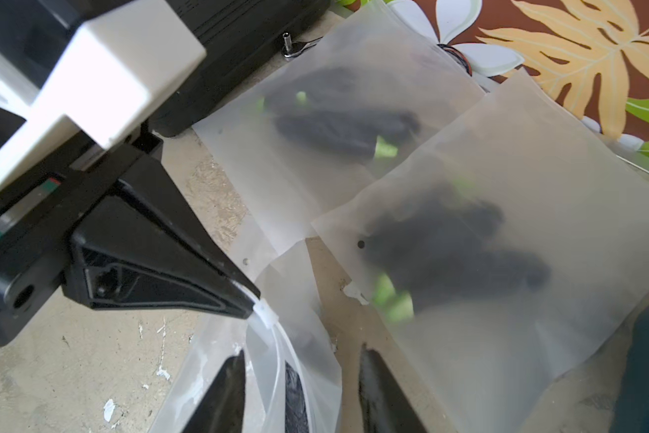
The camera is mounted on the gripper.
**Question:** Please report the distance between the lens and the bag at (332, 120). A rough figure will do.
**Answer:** Approximately 0.42 m

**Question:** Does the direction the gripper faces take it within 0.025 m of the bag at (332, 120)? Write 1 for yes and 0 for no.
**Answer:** 0

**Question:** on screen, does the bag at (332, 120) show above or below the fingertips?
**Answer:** Above

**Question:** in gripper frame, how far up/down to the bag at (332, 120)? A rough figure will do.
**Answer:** 0.04 m down

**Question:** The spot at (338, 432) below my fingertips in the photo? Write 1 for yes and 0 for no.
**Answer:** 1

